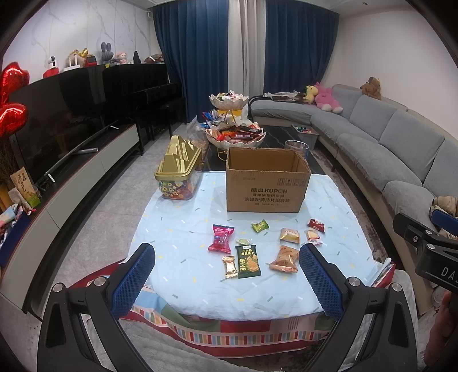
Could you figure out which of the red packet at pixel (316, 225) and the small gold packet at pixel (229, 267) is farther away?
A: the red packet B: the small gold packet
A
Quick check: width of the open cardboard box?
A: 459mm B: 115mm C: 229mm D: 57mm
C
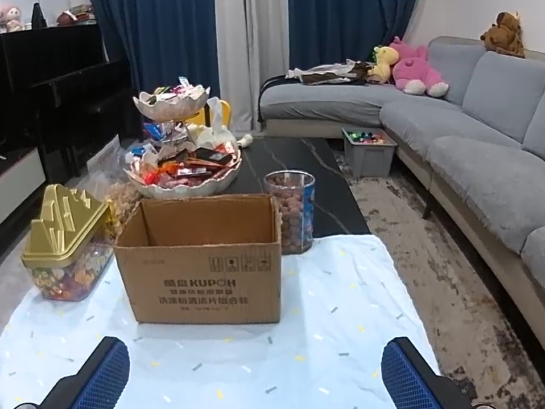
Could you figure out which of the open cardboard box and the gold lid is farther away?
A: the open cardboard box B: the gold lid
B
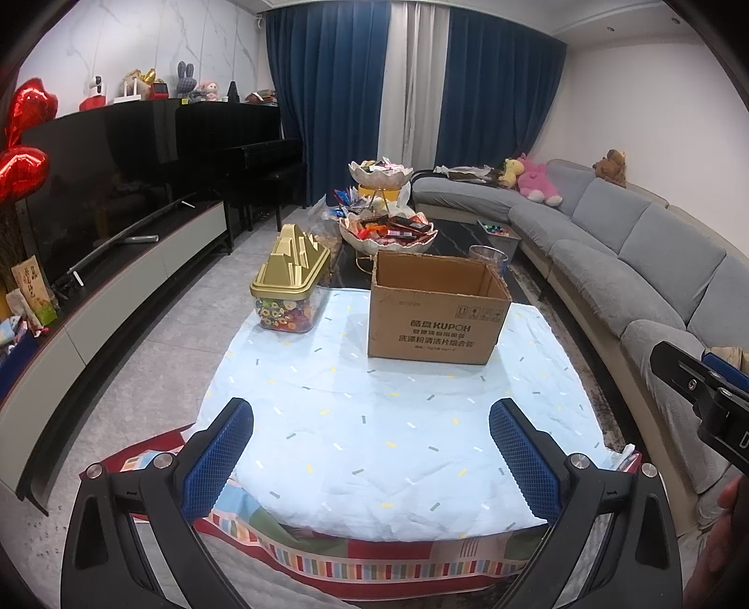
Could you figure out which of the candy container and the plain brown cardboard box is farther away?
A: the plain brown cardboard box B: the candy container
B
